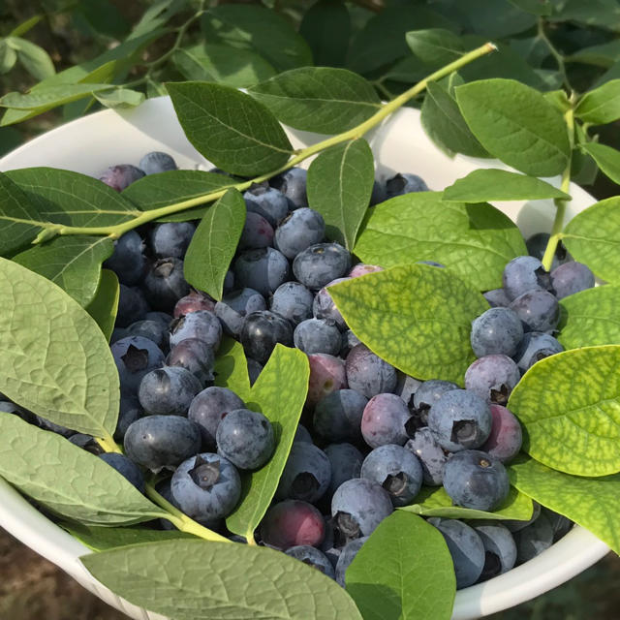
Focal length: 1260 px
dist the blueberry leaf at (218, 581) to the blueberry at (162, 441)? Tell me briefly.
Straight line: 4.4 cm.
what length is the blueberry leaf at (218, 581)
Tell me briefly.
Roughly 4.9 cm at its longest.
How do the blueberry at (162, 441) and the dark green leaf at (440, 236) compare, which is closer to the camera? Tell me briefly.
I'd say the blueberry.
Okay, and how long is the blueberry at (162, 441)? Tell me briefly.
I'd guess 1.6 cm.
